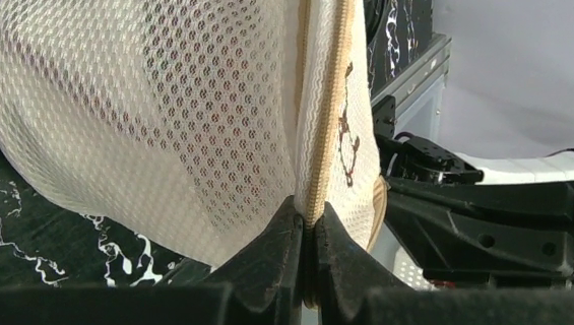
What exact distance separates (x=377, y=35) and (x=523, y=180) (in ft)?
0.762

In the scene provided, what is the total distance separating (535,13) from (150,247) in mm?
566

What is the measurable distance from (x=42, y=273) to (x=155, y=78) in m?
0.183

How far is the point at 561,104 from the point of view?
618 mm

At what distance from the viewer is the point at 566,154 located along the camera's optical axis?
53.5 centimetres

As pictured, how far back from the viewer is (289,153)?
0.444 ft

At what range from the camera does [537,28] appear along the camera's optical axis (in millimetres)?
579

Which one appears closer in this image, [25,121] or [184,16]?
[184,16]

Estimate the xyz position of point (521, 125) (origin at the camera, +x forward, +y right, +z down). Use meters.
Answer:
(0.680, 0.378, -0.060)

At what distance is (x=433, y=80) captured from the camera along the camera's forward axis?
2.267ft

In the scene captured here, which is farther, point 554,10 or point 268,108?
point 554,10

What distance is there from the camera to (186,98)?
0.491ft

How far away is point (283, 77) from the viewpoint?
13.2 centimetres

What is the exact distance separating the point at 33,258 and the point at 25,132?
0.377 feet

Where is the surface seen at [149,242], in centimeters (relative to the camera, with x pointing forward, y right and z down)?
(33.3, -10.1, 5.9)

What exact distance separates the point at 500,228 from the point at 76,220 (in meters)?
0.256

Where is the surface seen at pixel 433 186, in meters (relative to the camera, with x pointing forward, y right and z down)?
(0.270, 0.092, 0.015)

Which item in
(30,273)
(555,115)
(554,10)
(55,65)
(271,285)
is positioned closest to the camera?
(271,285)

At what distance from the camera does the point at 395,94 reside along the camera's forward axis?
1.962ft

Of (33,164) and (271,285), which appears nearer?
(271,285)

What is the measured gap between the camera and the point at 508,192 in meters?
0.257

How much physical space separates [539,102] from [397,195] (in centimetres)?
49.7

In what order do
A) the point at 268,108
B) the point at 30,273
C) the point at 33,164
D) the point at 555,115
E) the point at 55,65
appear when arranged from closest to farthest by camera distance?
the point at 268,108, the point at 55,65, the point at 33,164, the point at 30,273, the point at 555,115
